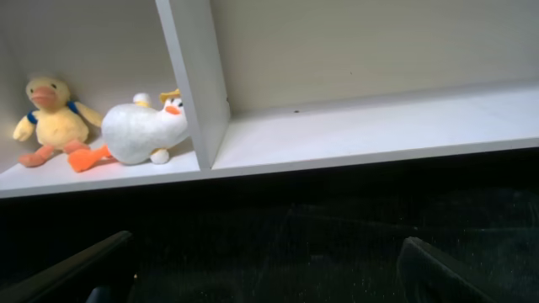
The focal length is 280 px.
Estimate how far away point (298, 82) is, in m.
0.451
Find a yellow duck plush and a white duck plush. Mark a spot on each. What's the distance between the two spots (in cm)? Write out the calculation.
Yellow duck plush: at (56, 122), depth ~ 39.6 cm
White duck plush: at (143, 130), depth ~ 32.8 cm
Difference in the image plane ~ 15.8 cm
Depth difference = 39.6 - 32.8 = 6.8 cm
Distance = sqrt(difference in the image plane**2 + depth difference**2) = sqrt(15.8**2 + 6.8**2) = 17.2 cm
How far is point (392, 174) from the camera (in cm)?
41.1
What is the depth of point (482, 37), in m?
0.414
